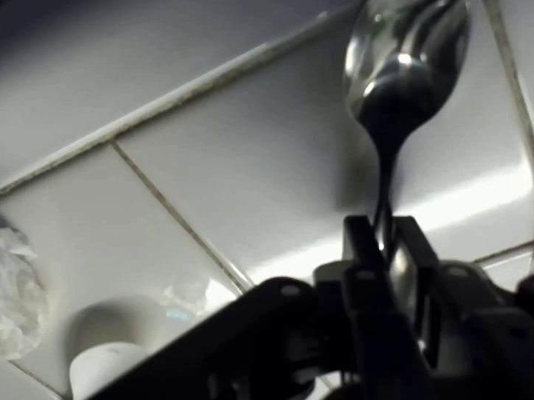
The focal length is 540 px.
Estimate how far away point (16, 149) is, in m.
0.163
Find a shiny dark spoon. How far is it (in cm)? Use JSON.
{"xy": [407, 58], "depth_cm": 13.7}
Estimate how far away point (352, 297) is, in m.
0.117
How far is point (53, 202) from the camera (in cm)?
17.8
